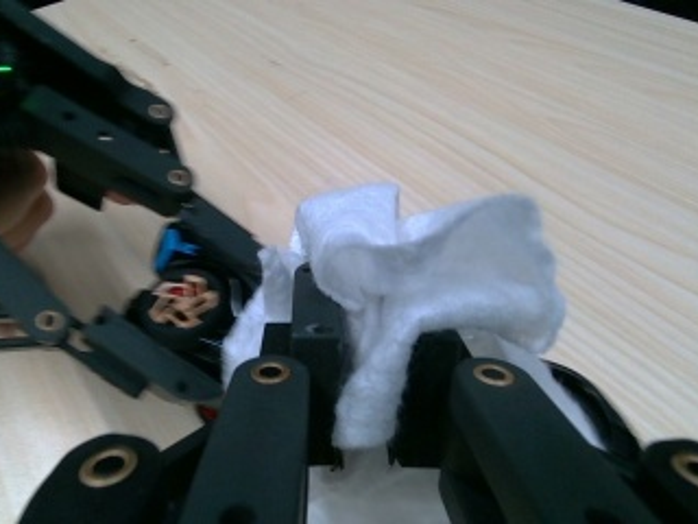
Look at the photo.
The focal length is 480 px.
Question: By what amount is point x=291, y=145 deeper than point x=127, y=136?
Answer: The distance from the camera to point x=291, y=145 exceeds that to point x=127, y=136 by 13.6 cm.

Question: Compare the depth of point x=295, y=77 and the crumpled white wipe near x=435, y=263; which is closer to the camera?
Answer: Looking at point x=295, y=77 and the crumpled white wipe near x=435, y=263, what sits nearer the lens is the crumpled white wipe near x=435, y=263.

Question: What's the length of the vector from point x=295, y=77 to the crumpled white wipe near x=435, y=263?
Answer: The distance separating point x=295, y=77 and the crumpled white wipe near x=435, y=263 is roughly 26.2 cm.

